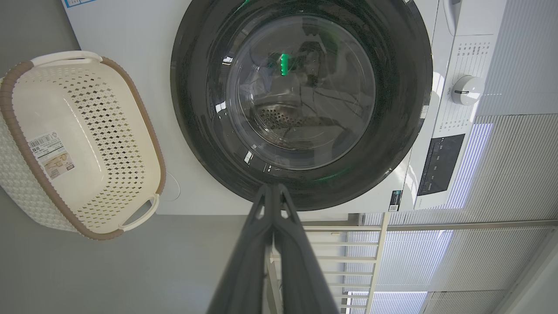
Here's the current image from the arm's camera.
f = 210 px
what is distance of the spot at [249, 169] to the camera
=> 44.8cm
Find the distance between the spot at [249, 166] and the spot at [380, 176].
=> 26.0cm
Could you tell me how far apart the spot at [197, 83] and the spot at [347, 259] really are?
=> 157.3cm
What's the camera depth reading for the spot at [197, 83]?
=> 37.4cm
